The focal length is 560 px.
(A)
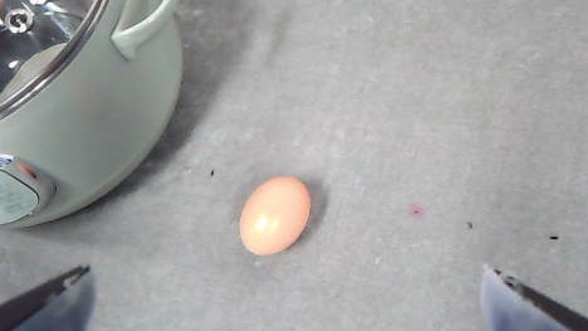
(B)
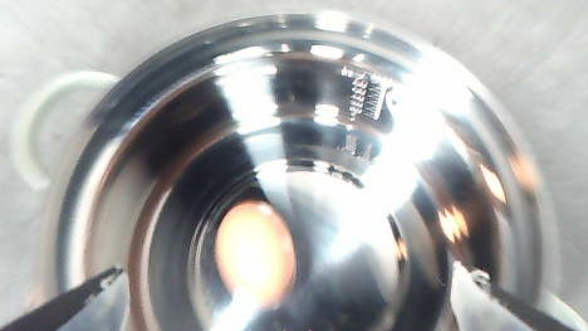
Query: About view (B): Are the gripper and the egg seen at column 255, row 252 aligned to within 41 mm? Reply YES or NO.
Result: NO.
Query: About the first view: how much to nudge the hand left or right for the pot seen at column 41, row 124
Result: 158 mm to the left.
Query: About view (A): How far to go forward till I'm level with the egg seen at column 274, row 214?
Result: 236 mm.
